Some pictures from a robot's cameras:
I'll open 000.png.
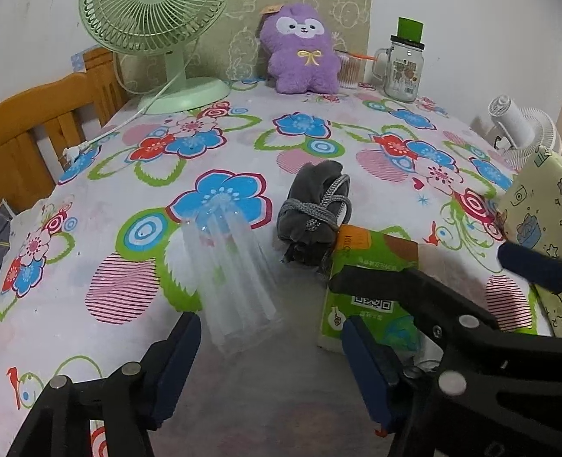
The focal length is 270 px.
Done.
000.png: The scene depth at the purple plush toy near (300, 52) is 40 centimetres.
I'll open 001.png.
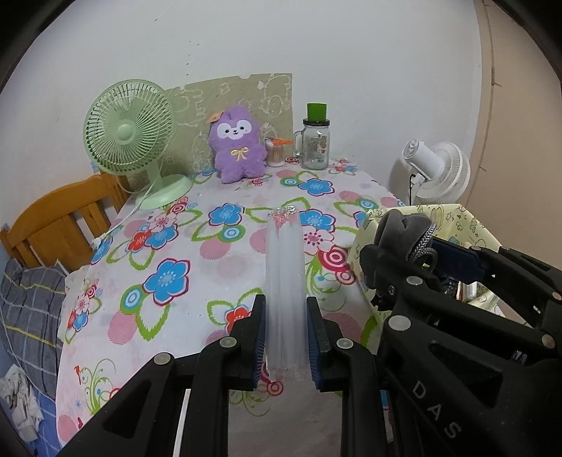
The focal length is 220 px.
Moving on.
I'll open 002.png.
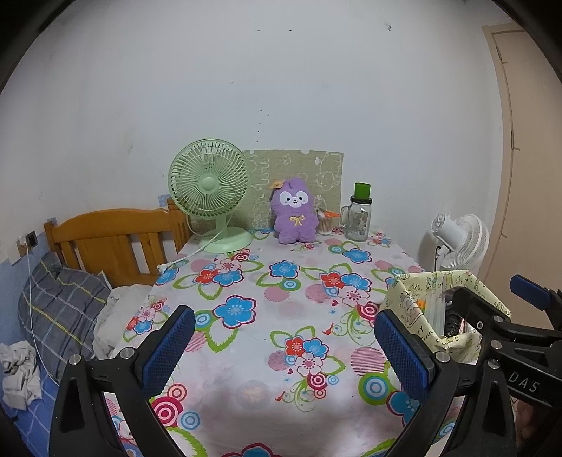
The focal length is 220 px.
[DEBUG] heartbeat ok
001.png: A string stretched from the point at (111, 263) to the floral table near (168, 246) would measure 13 centimetres.
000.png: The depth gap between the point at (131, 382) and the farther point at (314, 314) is 9 centimetres.
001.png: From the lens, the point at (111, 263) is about 32 centimetres away.
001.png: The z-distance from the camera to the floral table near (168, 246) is 36 centimetres.
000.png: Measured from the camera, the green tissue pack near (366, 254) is 15 centimetres away.
